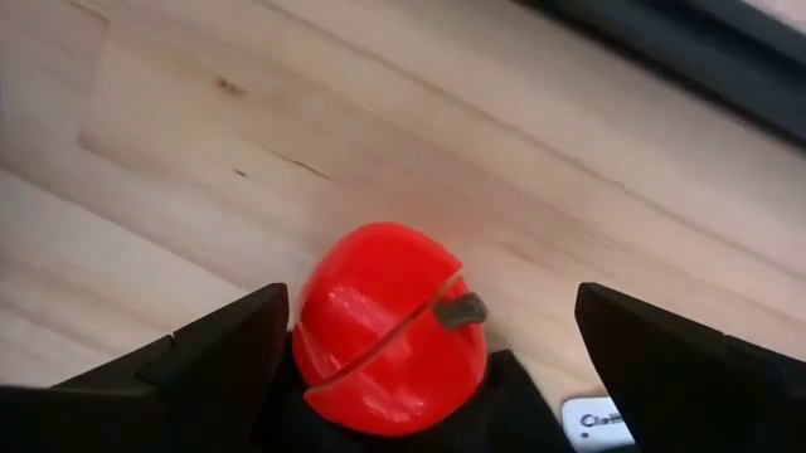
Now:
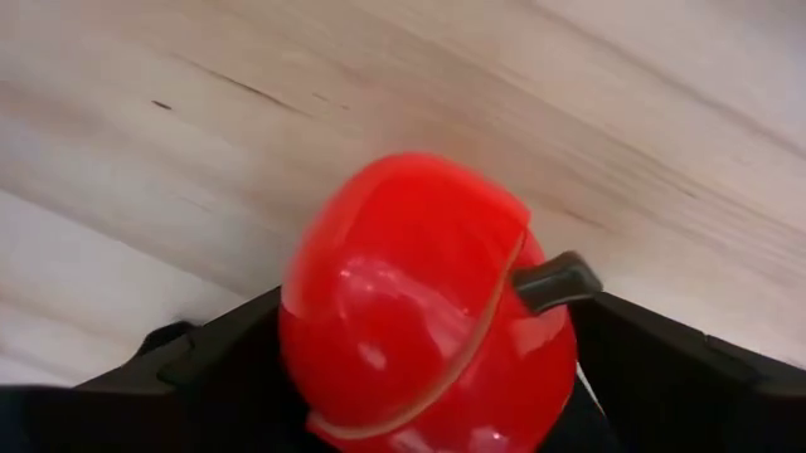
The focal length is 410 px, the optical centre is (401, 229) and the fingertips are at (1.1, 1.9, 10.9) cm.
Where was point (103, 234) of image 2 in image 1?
[188, 261]
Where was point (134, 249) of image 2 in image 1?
[208, 273]
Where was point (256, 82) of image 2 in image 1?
[306, 160]
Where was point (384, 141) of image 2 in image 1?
[392, 202]
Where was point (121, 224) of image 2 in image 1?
[201, 254]
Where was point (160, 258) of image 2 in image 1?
[226, 280]
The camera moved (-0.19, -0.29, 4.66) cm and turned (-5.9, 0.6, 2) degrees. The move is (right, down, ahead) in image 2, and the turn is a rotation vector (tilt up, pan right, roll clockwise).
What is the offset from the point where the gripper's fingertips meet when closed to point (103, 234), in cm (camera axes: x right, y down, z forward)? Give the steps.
Match in image 1: (188, 261)
Lens distortion: small
Corrected for the turn = (188, 261) rotated by (5.9, -0.6, -2) degrees = (184, 226)
Disparity in x = 184 - 103 = 81 px
Pixels from centre = 184 - 401 = -217 px
Depth = (focal length * move right - pixels from centre * move ahead) / disparity = (410 * (-0.19) - (-217) * 4.66) / 81 = (-77.9 - (-1011.22)) / 81 = 933.32 / 81 = 11.5 cm
Right of the camera = (x - centre x) * depth / focal length = (103 - 401) * 11.5 / 410 = -8.4 cm
Down from the camera = (y - centre y) * depth / focal length = (234 - 229) * 11.5 / 410 = 0.1 cm
From the fingertips = (right, down, depth) - fingertips = (-8.4, 0.1, 11.5) - (1.1, 1.9, 10.9) = (-9.5, -1.8, 0.6) cm
If I closed now, would that point be between the fingertips? no
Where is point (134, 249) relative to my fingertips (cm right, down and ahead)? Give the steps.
Match in image 1: (208, 273)
Lens distortion: small
Corrected for the turn = (208, 273) rotated by (5.9, -0.6, -2) degrees = (205, 237)
Disparity in x = 205 - 134 = 71 px
Pixels from centre = 205 - 401 = -196 px
Depth = (focal length * move right - pixels from centre * move ahead) / disparity = (410 * (-0.19) - (-196) * 4.66) / 71 = (-77.9 - (-913.36)) / 71 = 835.46 / 71 = 11.8 cm
Right of the camera = (x - centre x) * depth / focal length = (134 - 401) * 11.8 / 410 = -7.7 cm
Down from the camera = (y - centre y) * depth / focal length = (249 - 229) * 11.8 / 410 = 0.6 cm
From the fingertips = (right, down, depth) - fingertips = (-7.7, 0.6, 11.8) - (1.1, 1.9, 10.9) = (-8.8, -1.3, 0.9) cm
If I closed now, would that point be between the fingertips? no
